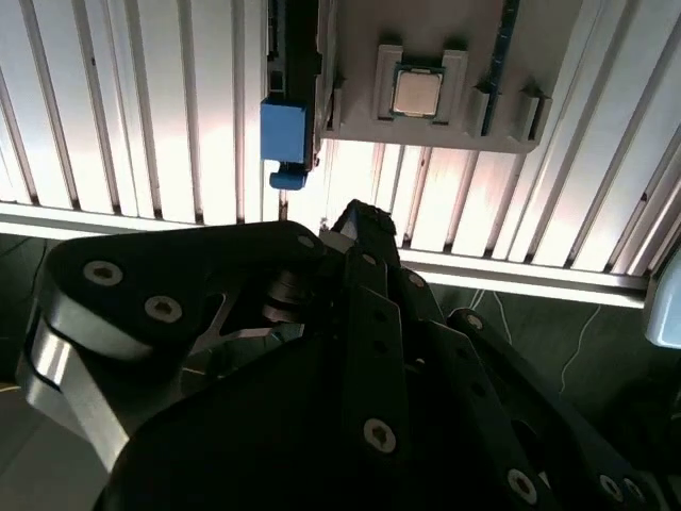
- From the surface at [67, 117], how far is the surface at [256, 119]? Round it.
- 0.16 meters
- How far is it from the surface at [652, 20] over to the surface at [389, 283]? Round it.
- 0.32 meters
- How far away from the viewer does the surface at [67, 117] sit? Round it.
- 0.36 meters
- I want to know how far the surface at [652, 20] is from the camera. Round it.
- 0.30 meters
